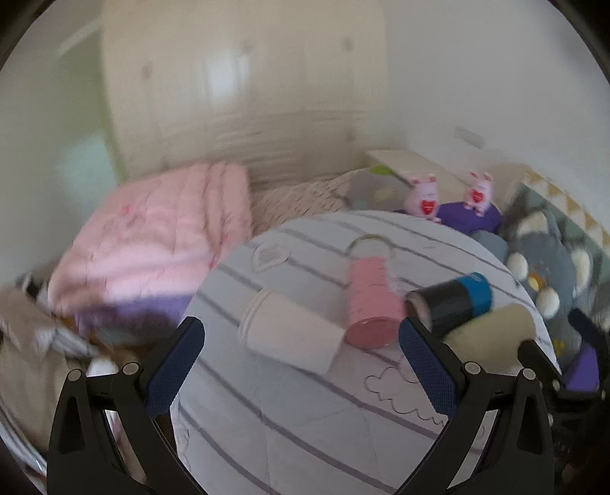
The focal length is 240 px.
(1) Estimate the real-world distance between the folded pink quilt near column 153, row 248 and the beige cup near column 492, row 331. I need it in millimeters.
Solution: 870 mm
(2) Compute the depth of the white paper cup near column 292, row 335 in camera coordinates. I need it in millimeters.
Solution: 208 mm
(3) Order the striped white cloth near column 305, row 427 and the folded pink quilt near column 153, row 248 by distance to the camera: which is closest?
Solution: The striped white cloth
